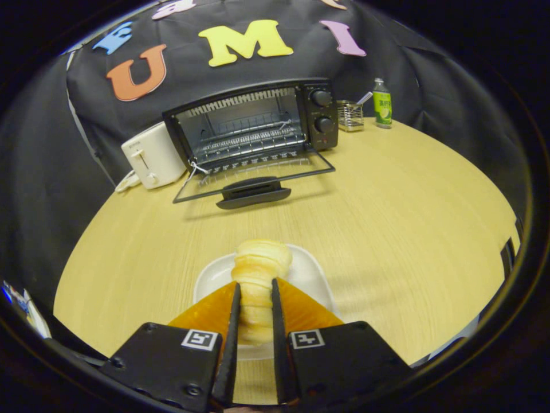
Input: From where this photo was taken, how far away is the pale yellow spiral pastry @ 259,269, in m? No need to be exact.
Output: About 0.14 metres.
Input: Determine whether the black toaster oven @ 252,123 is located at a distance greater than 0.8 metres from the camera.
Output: No.
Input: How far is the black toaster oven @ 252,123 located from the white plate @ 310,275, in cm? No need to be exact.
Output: ~49 centimetres
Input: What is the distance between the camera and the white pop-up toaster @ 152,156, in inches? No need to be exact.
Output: Roughly 13 inches.
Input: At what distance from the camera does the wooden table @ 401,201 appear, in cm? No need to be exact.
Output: 23 centimetres from the camera.
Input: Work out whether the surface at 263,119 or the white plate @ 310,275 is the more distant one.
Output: That would be the surface at 263,119.
